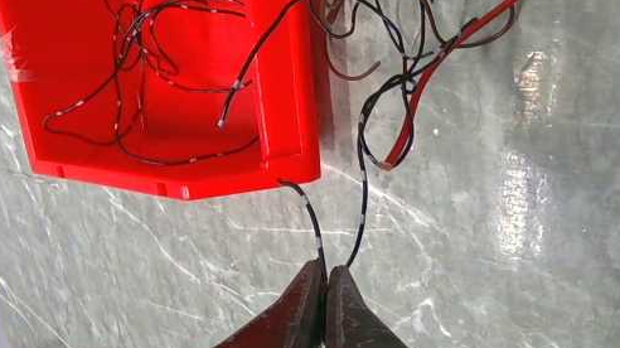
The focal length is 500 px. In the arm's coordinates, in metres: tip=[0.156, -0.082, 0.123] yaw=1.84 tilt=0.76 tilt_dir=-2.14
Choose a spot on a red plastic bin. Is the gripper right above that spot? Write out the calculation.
Red plastic bin: pixel (52, 15)
Going straight down, the gripper lands at: (465, 188)
Offset right in the image ≈ -0.238 m
Offset up in the image ≈ 0.080 m
Image right, in the arm's axes = (cos(yaw), sin(yaw)) = (cos(1.84), sin(1.84)) = (-0.266, 0.964)
Image up, in the arm's axes = (-sin(yaw), cos(yaw)) = (-0.964, -0.266)
Move = offset right × image right + offset up × image up = -0.238 × (-0.266, 0.964) + 0.080 × (-0.964, -0.266) = (-0.014, -0.251) m
New position = tip + move = (0.156, -0.082) + (-0.014, -0.251) = (0.142, -0.333) m
Length of the move = √((-0.014)² + (-0.251)²) = 0.251 m
Lined up (within 0.02 m)? 0.251 ≥ 0.02, so no
